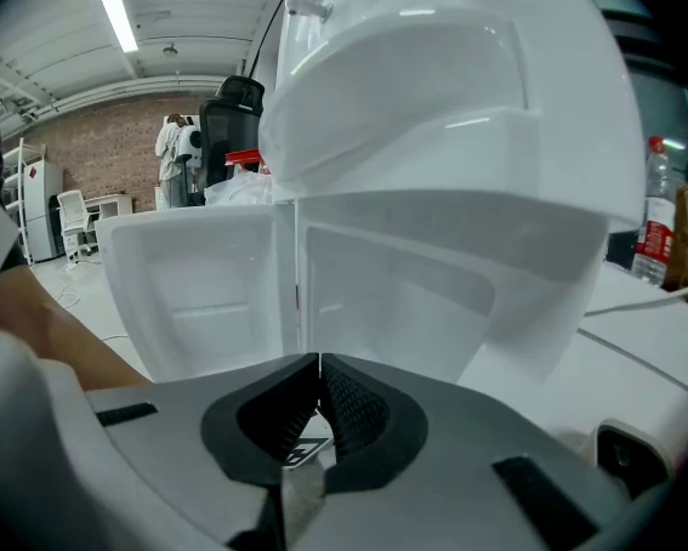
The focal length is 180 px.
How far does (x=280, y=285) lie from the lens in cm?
27.8

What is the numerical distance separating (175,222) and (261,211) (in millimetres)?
122

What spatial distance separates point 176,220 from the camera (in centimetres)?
18.1

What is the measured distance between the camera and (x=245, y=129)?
0.874 metres

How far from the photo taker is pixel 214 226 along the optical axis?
210 mm

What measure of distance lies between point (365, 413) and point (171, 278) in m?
0.311

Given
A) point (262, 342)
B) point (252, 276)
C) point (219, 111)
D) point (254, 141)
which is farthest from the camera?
point (254, 141)

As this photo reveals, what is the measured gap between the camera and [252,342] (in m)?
0.314

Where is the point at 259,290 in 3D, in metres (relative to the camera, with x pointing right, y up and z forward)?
(-0.138, -0.026, 0.280)

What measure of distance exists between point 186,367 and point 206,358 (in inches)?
2.10

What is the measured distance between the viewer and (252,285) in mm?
273

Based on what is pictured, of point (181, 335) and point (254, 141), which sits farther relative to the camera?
point (254, 141)

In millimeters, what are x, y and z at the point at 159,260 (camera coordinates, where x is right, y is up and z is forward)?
(-266, 20, 190)

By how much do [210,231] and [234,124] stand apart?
115.1 cm

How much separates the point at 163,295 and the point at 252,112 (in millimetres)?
1269

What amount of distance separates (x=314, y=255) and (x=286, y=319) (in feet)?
0.427

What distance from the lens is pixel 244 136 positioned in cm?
89.7

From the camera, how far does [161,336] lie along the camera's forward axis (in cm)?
23.1

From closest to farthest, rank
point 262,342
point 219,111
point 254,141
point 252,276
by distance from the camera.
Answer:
1. point 252,276
2. point 262,342
3. point 219,111
4. point 254,141

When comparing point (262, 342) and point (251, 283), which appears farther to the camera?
point (262, 342)

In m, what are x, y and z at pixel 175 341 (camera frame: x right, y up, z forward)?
(-0.308, -0.127, 0.249)

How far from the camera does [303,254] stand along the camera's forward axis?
0.853 feet
